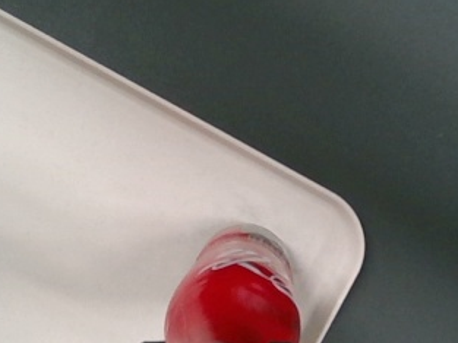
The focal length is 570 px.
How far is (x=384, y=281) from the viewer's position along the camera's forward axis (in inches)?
13.14

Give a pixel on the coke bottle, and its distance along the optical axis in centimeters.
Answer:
(234, 307), 16.8 centimeters

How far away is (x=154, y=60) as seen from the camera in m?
0.338

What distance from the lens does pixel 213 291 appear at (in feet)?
0.574

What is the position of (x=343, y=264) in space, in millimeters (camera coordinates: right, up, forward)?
(68, -56, 333)

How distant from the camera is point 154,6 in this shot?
0.341m

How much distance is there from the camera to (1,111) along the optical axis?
335 mm

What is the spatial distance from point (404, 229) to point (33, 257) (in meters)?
0.220

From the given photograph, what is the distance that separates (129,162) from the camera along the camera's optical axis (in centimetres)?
33.4

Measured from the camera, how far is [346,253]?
0.334 metres

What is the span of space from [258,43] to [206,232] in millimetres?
118

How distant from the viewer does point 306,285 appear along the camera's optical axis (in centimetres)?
33.2

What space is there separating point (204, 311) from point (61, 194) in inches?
7.47

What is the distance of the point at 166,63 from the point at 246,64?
48 mm

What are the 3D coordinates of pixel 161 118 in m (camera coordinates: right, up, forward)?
(-0.040, 0.031, 0.336)
